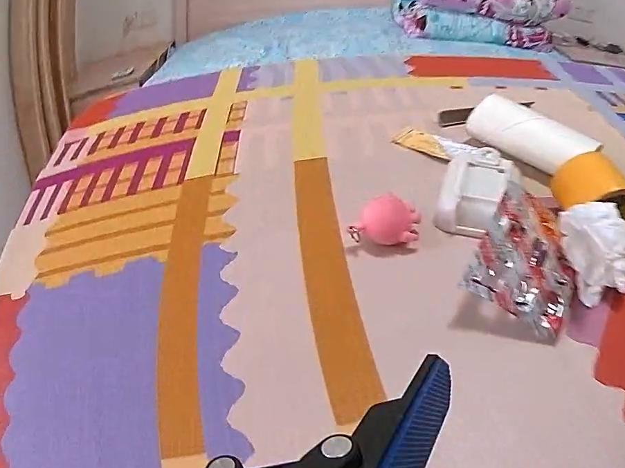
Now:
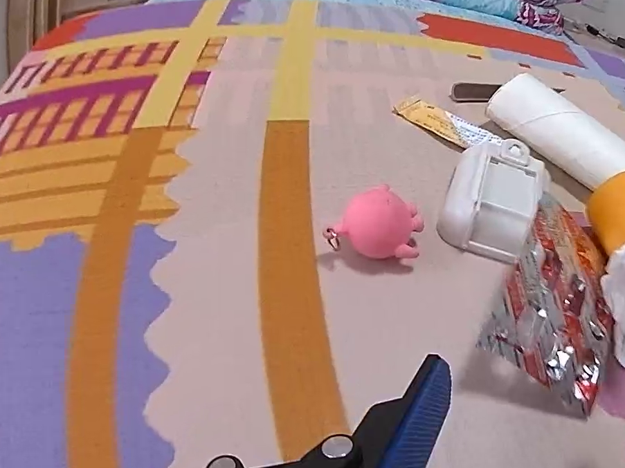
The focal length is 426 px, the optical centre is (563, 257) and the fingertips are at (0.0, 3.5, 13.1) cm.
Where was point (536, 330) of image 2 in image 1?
[504, 276]
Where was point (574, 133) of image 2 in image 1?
[536, 134]
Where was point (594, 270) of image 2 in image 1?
[556, 235]
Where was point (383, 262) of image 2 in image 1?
[394, 247]
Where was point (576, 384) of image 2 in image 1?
[543, 317]
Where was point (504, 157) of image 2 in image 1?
[478, 162]
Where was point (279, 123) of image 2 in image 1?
[303, 162]
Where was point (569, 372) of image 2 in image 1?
[536, 308]
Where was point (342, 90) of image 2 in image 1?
[348, 130]
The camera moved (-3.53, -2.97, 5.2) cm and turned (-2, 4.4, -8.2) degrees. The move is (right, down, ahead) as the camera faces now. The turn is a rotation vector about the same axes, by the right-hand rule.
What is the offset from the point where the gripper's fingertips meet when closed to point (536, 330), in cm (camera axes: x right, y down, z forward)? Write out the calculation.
Match in image 1: (504, 276)
Lens distortion: small
Corrected for the turn = (504, 276) rotated by (2, -4.4, 8.2) degrees = (469, 250)
Parallax in y = 250 − 330 = -80 px
Pixels from centre = 250 − 257 = -7 px
Depth = (focal length × move down − pixels from centre × move ahead) / parallax = (426 × (-2.97) − (-7) × 5.2) / (-80) = (-1265.22 − (-36.4)) / (-80) = -1228.82 / (-80) = 15.4 cm
Right of the camera = (x − centre x) × depth / focal length = (536 − 563) × 15.4 / 426 = -1.0 cm
Down from the camera = (y − centre y) × depth / focal length = (330 − 257) × 15.4 / 426 = 2.6 cm
From the fingertips = (right, down, depth) − fingertips = (-1.0, 2.6, 15.4) − (0.0, 3.5, 13.1) = (-1.0, -0.9, 2.3) cm
Between the fingers? no
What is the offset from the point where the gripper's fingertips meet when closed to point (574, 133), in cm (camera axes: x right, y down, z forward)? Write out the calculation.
Match in image 1: (536, 134)
Lens distortion: small
Corrected for the turn = (536, 134) rotated by (2, -4.4, 8.2) degrees = (522, 112)
Parallax in x = 522 − 574 = -52 px
Pixels from centre = 522 − 563 = -41 px
Depth = (focal length × move right − pixels from centre × move ahead) / parallax = (426 × (-3.53) − (-41) × 5.2) / (-52) = (-1503.78 − (-213.2)) / (-52) = -1290.58 / (-52) = 24.8 cm
Right of the camera ≈ 0.7 cm
Down from the camera ≈ -7.5 cm
From the fingertips = (right, down, depth) − fingertips = (0.7, -7.5, 24.8) − (0.0, 3.5, 13.1) = (0.7, -11.0, 11.7) cm
Between the fingers? no
